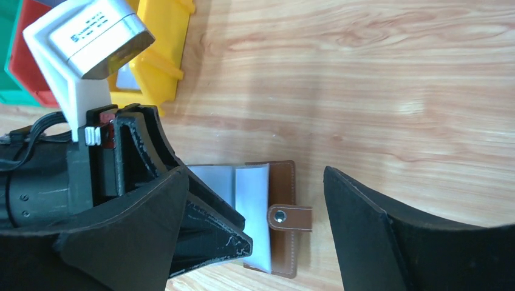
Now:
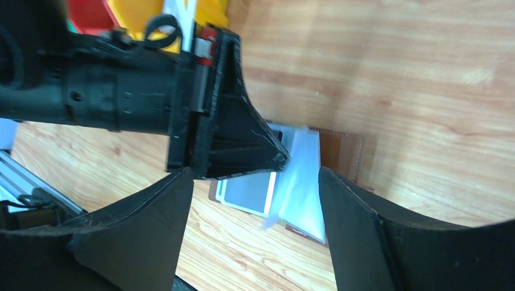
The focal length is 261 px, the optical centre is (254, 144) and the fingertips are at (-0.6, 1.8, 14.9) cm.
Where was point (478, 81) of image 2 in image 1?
[412, 112]
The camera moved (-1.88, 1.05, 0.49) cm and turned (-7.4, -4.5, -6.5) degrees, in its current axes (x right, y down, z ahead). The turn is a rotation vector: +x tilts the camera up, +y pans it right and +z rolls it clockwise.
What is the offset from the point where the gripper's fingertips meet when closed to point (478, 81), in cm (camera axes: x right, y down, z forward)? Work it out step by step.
Match in image 1: (412, 112)
Lens distortion: small
Without the rotation = (412, 112) rotated by (7.4, 4.5, 6.5) degrees = (450, 95)
Shift in x = 450 - 478 = -28 px
Pixels from centre = 450 - 254 = 196 px
Depth = (focal length * move right - pixels from centre * move ahead) / shift = (261 * (-1.88) - 196 * 0.49) / (-28) = (-490.68 - 96.04) / (-28) = -586.72 / (-28) = 21.0 cm
Right of the camera: about 18.3 cm
Down from the camera: about -5.1 cm
From the fingertips = (right, down, depth) - fingertips = (18.3, -5.1, 21.0) - (-0.6, 1.8, 14.9) = (18.9, -6.9, 6.1) cm
Is that point where the fingertips would close? no
